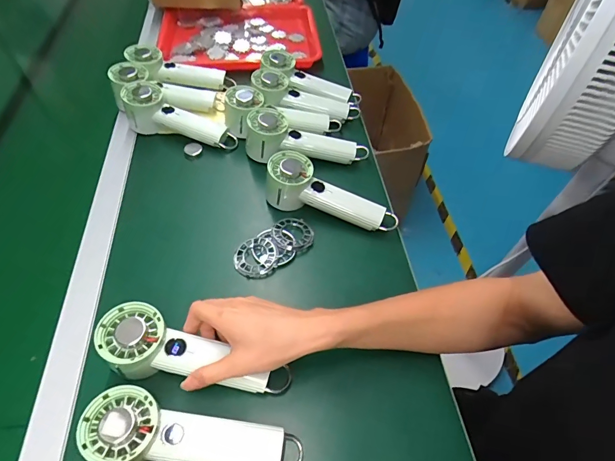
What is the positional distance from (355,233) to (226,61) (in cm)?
47.5

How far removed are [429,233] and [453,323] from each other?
1.177 meters

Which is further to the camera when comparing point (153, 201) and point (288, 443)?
point (153, 201)

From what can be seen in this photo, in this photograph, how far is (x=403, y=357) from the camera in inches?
16.32

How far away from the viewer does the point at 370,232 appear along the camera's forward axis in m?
0.532

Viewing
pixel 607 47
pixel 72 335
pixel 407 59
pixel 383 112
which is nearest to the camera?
pixel 607 47

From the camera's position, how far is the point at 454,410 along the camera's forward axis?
1.275 feet

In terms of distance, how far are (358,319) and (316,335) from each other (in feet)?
0.150

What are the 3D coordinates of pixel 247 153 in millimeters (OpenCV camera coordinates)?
(-97, -125, 618)

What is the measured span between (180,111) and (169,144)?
5.7 cm

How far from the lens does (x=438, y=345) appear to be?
39.9 cm

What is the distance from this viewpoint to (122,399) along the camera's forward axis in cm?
34.4

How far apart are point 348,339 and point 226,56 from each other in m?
0.655

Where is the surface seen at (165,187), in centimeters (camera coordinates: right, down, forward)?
(-21.9, -6.6, 58.7)

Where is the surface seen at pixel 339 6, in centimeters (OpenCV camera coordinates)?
(11.0, -75.9, 129.1)

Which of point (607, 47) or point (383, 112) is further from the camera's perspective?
point (383, 112)

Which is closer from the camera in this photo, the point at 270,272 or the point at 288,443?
the point at 288,443

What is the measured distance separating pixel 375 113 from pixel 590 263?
138.5cm

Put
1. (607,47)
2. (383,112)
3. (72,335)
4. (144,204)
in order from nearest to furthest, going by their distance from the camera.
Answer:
(607,47) < (72,335) < (144,204) < (383,112)

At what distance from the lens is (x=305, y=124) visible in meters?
0.626

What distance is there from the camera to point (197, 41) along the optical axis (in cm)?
81.2

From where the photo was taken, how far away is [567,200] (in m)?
0.628

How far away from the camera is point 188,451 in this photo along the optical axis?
1.108 ft
